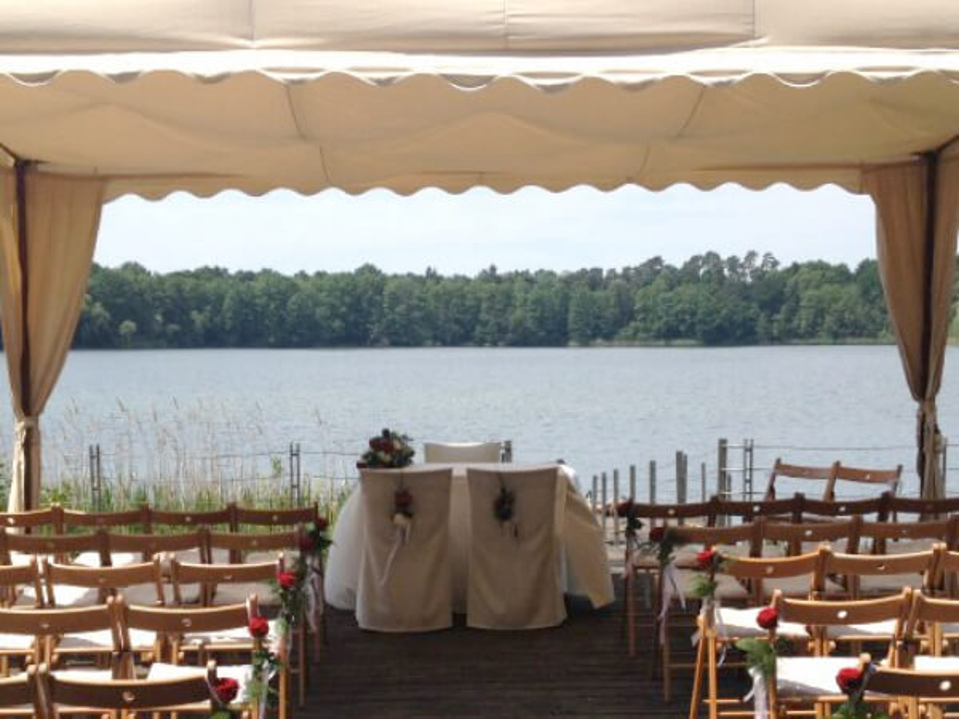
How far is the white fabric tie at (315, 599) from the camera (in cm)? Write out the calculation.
Edge pixels: (313, 559), (314, 632)
Actual span ≈ 35.4 cm
Span in the image = sqrt((314 - 313)^2 + (632 - 559)^2) = 73 px
Focal length ≈ 1220 px
Distance from the camera = focal length * actual span / span in the image = 1220 * 35.4 / 73 = 591.6 cm
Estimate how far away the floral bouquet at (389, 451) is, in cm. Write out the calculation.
Edge pixels: (360, 455), (415, 455)
Actual span ≈ 30.5 cm
Span in the image = 415 - 360 = 55 px
Distance from the camera = focal length * actual span / span in the image = 1220 * 30.5 / 55 = 676.5 cm
